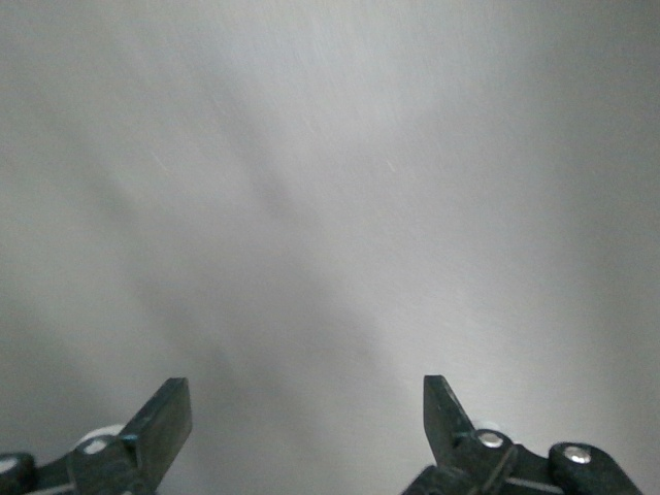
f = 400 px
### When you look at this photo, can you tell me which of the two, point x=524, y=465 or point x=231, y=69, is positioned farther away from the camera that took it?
point x=231, y=69

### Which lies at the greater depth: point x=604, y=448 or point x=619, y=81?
point x=604, y=448

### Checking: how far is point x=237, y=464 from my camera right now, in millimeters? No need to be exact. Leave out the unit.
282

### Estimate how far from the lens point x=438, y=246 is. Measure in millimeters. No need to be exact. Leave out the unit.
255

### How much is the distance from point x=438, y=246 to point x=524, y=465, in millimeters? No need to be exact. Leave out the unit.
165

